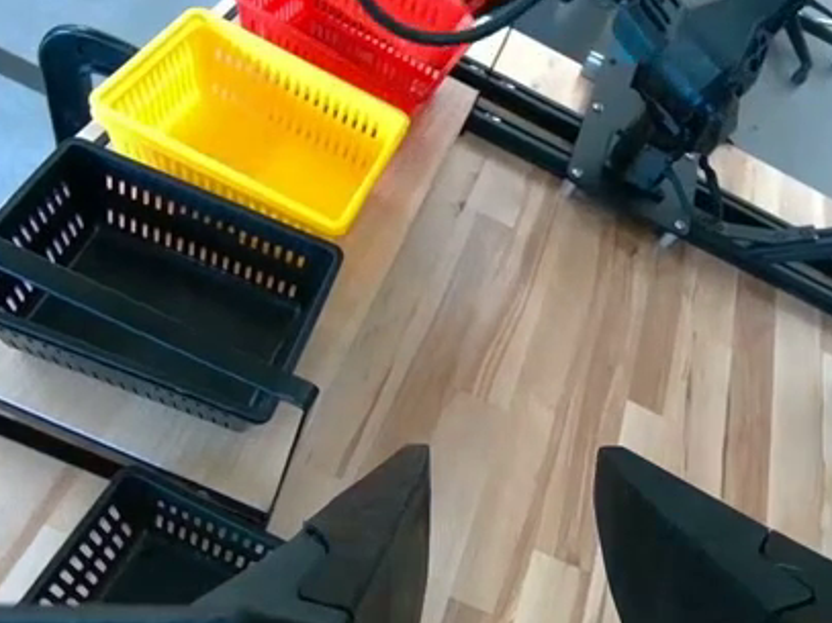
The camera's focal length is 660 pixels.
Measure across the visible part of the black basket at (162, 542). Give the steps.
Real span ~ 9.4 cm
Edge pixels: (68, 537), (274, 537)
Span in the image = 274 - 68 = 206 px
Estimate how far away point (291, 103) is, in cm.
43.3
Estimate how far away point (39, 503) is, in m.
0.35
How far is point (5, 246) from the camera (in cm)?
22.5
